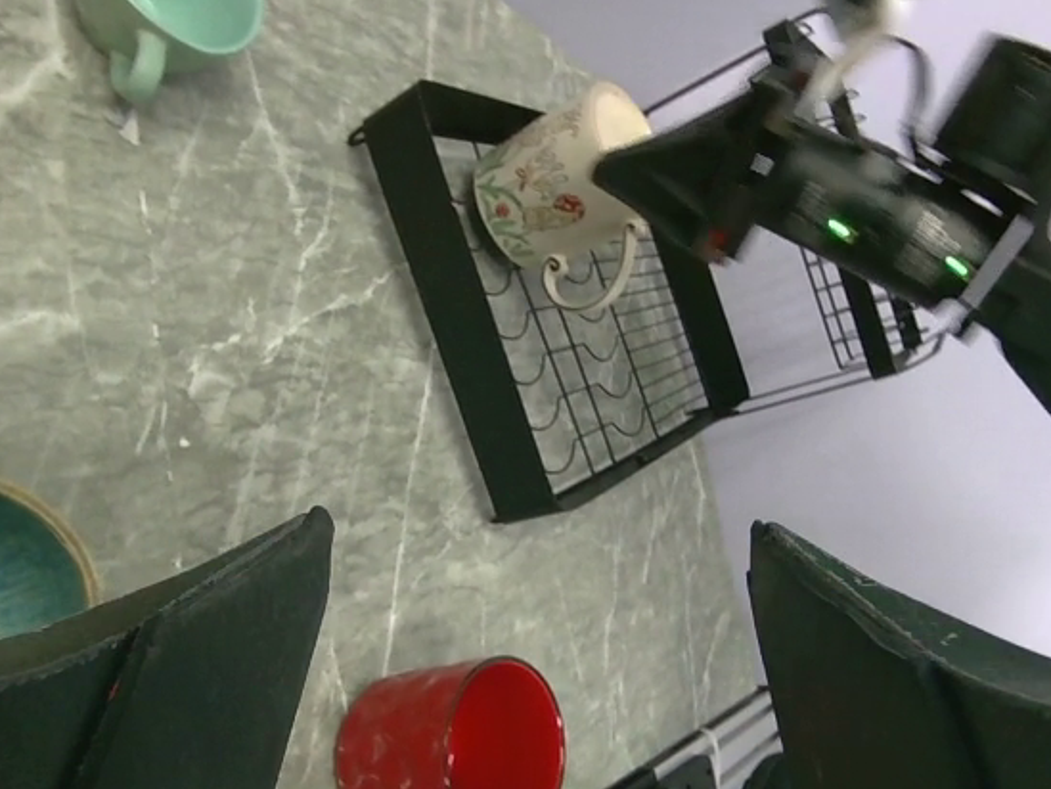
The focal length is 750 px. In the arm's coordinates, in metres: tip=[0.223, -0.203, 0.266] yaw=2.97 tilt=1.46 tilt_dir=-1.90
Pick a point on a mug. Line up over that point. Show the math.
Mug: pixel (156, 27)
Where the gripper would land: (14, 672)
Offset right in the picture ≈ -0.055 m (as if seen from straight overhead; perspective puts the point's pixel right of the landing spot)
Offset up in the picture ≈ 0.264 m
Picture right, in the arm's axes = (cos(yaw), sin(yaw)) = (cos(2.97), sin(2.97)) = (-0.985, 0.171)
Picture up, in the arm's axes = (-sin(yaw), cos(yaw)) = (-0.171, -0.985)
Move = offset right · picture right + offset up · picture up = -0.055 · (-0.985, 0.171) + 0.264 · (-0.171, -0.985) = (0.009, -0.269) m
Goal = tip + move = (0.223, -0.203) + (0.009, -0.269) = (0.232, -0.472) m
Distance to move = √(0.009² + (-0.269)²) = 0.269 m
Lined up before moving (within 0.02 m)? 0.269 ≥ 0.02, so no
